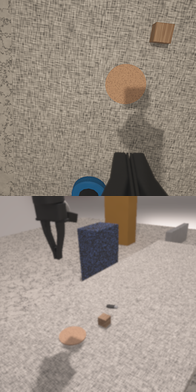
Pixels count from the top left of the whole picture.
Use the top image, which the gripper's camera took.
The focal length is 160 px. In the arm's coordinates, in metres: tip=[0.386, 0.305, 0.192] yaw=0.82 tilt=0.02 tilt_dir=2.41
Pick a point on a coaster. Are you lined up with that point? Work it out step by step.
Coaster: at (125, 83)
Going straight down, the gripper lands at: (117, 81)
Offset right in the image ≈ 0.018 m
Offset up in the image ≈ -0.004 m
Image right, in the arm's axes = (cos(yaw), sin(yaw)) = (cos(0.82), sin(0.82)) = (0.682, 0.731)
Image up, in the arm's axes = (-sin(yaw), cos(yaw)) = (-0.731, 0.682)
Move = offset right × image right + offset up × image up = 0.018 × (0.682, 0.731) + (-0.004) × (-0.731, 0.682) = (0.015, 0.010) m
Target = tip + move = (0.386, 0.305) + (0.015, 0.010) = (0.401, 0.315) m
Distance to move = √(0.015² + 0.010²) = 0.018 m
Lined up (within 0.02 m)? 0.018 < 0.02, so yes
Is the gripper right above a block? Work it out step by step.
Block: at (161, 33)
Going straight down, the gripper lands at: (117, 81)
Offset right in the image ≈ 0.074 m
Offset up in the image ≈ 0.091 m
Image right, in the arm's axes = (cos(yaw), sin(yaw)) = (cos(0.82), sin(0.82)) = (0.682, 0.731)
Image up, in the arm's axes = (-sin(yaw), cos(yaw)) = (-0.731, 0.682)
Move = offset right × image right + offset up × image up = 0.074 × (0.682, 0.731) + 0.091 × (-0.731, 0.682) = (-0.016, 0.116) m
Target = tip + move = (0.386, 0.305) + (-0.016, 0.116) = (0.370, 0.421) m
Distance to move = √((-0.016)² + 0.116²) = 0.117 m
Lined up (within 0.02 m)? 0.117 ≥ 0.02, so no
